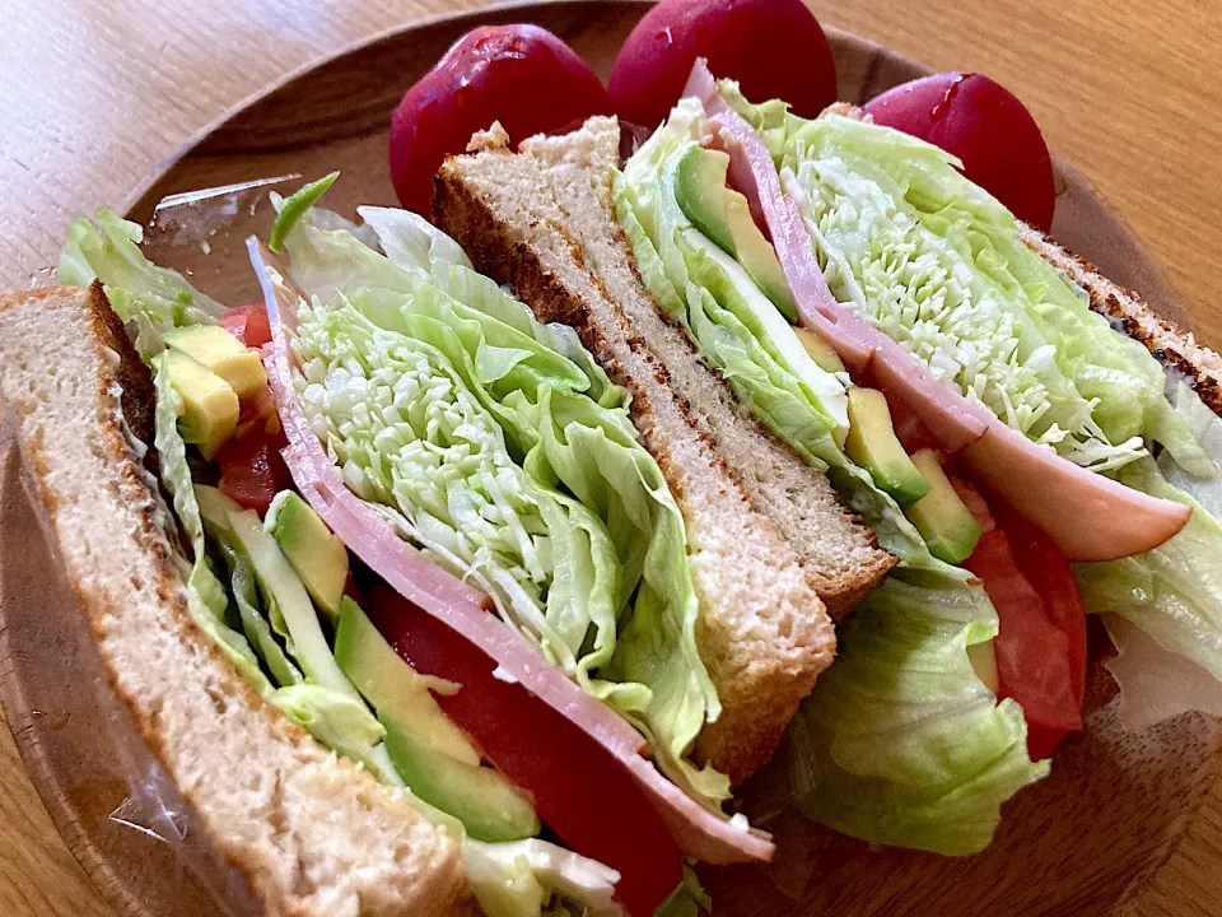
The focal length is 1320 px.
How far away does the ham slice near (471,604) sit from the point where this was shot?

21.4 cm

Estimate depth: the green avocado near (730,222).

25.1 cm

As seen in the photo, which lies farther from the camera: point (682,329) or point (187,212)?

Point (187,212)

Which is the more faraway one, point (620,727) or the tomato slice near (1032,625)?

The tomato slice near (1032,625)

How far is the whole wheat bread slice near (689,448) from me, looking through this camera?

23.1 cm

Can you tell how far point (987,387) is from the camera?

24.3 cm

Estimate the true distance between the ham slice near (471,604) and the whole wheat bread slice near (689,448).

4.8 cm

